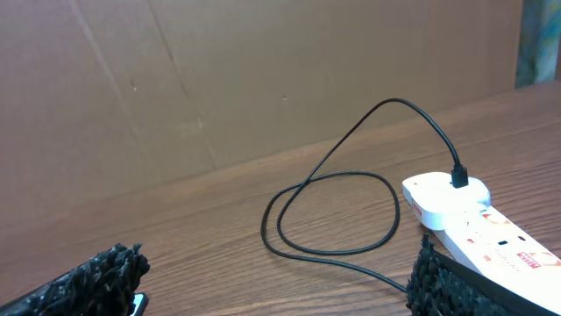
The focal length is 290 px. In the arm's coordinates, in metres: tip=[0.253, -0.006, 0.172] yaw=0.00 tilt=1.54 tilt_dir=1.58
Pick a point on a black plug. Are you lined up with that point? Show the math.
Black plug: pixel (458, 172)
Going straight down, the gripper lands: below the picture
Error right in the picture ~ 0.155 m
Error up in the picture ~ 0.178 m
Picture right, in the arm's axes = (cos(yaw), sin(yaw)) = (cos(0.00), sin(0.00)) = (1.000, 0.000)
Picture up, in the arm's axes = (-sin(yaw), cos(yaw)) = (0.000, 1.000)
Move = error right * picture right + error up * picture up = 0.155 * (1.000, 0.000) + 0.178 * (0.000, 1.000) = (0.155, 0.178) m
Target = tip + move = (0.253, -0.006) + (0.155, 0.178) = (0.408, 0.172) m
Distance to move = sqrt(0.155**2 + 0.178**2) = 0.236 m
Lined up (within 0.02 m)? 0.236 >= 0.02, so no
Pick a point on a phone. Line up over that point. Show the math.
Phone: pixel (141, 298)
Going straight down, the gripper lands: below the picture
Error right in the picture ~ -0.228 m
Error up in the picture ~ 0.165 m
Picture right, in the arm's axes = (cos(yaw), sin(yaw)) = (cos(0.00), sin(0.00)) = (1.000, 0.000)
Picture up, in the arm's axes = (-sin(yaw), cos(yaw)) = (0.000, 1.000)
Move = error right * picture right + error up * picture up = -0.228 * (1.000, 0.000) + 0.165 * (0.000, 1.000) = (-0.228, 0.165) m
Target = tip + move = (0.253, -0.006) + (-0.228, 0.165) = (0.025, 0.159) m
Distance to move = sqrt((-0.228)**2 + 0.165**2) = 0.281 m
Lined up to begin with (within 0.02 m)? 0.281 >= 0.02, so no
